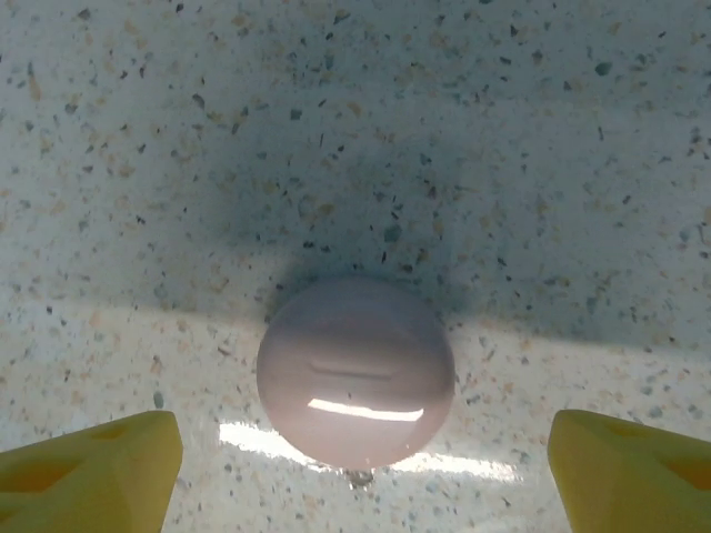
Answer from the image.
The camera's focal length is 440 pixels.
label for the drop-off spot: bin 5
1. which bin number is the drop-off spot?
the drop-off spot is bin 5.
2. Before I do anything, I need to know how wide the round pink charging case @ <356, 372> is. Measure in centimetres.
Approximately 5.2 centimetres
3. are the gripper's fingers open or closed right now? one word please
open
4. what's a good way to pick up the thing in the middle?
gently, by its sides
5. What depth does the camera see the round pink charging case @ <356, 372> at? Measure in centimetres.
Approximately 11.1 centimetres
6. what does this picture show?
a glossy, round, pinkish object sits on a pale speckled surface, with a yellow gripper finger at each side.
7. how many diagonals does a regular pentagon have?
a regular pentagon has five diagonals.
